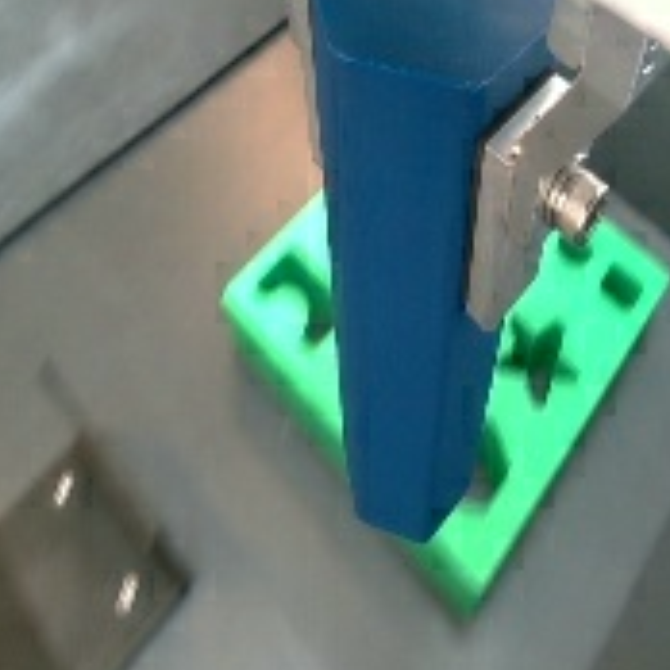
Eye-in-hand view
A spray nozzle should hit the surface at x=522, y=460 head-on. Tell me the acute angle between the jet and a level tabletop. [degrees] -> 89 deg
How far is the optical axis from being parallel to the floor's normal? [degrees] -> 33 deg
